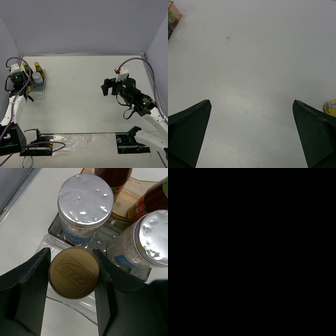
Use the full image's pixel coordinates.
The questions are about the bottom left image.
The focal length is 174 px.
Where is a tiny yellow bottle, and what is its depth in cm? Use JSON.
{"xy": [73, 274], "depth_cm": 10.5}
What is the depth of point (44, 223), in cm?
32.5
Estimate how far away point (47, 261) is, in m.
0.130
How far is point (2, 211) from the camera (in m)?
0.363
